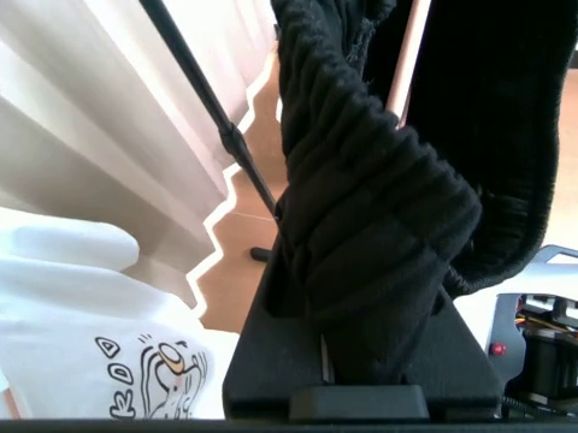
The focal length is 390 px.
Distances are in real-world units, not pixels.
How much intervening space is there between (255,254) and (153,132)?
21.99 inches

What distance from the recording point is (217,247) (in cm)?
140.6

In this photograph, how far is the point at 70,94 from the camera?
2.438 feet

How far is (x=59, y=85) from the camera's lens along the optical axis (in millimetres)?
719

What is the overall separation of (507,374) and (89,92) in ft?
3.59

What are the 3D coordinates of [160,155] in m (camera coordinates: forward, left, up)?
(1.018, 0.326, 0.157)

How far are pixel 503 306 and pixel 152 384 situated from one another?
2.745 feet

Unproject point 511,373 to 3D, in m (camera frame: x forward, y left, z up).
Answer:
(0.888, -0.524, -0.371)

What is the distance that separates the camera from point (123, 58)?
2.680 feet

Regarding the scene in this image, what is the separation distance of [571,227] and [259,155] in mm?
1094

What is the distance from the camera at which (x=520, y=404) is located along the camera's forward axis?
0.88m

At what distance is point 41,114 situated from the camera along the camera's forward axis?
0.71 metres

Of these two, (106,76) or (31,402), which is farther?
(106,76)

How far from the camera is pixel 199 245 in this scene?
1.33 meters

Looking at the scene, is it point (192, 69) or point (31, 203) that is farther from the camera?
point (31, 203)

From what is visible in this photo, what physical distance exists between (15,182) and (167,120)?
1.305ft

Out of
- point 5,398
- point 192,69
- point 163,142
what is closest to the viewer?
point 5,398

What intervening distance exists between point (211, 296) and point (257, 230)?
275 millimetres

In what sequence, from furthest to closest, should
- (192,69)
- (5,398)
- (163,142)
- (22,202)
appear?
1. (163,142)
2. (22,202)
3. (192,69)
4. (5,398)

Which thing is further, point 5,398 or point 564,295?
point 564,295

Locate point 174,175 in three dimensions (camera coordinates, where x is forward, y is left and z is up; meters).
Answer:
(1.094, 0.314, 0.115)

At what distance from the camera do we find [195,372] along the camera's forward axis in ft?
1.99

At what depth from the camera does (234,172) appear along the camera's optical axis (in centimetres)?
138.1
